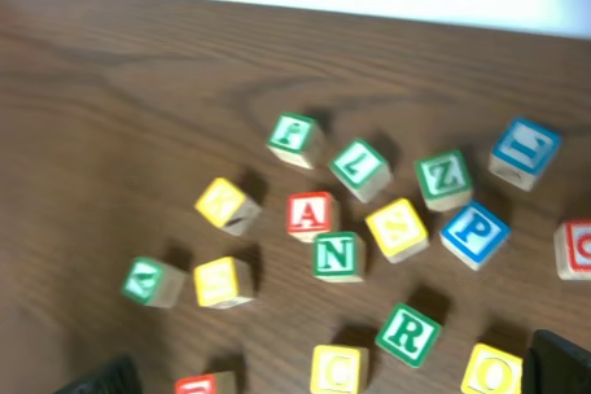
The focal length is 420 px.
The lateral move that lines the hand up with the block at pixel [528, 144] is 128 millimeters right.
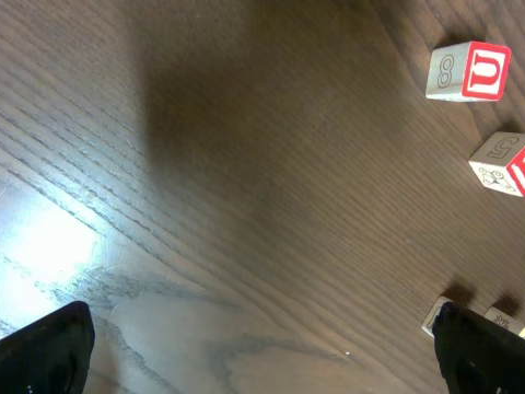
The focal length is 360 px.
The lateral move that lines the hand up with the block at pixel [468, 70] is 119 millimeters right.
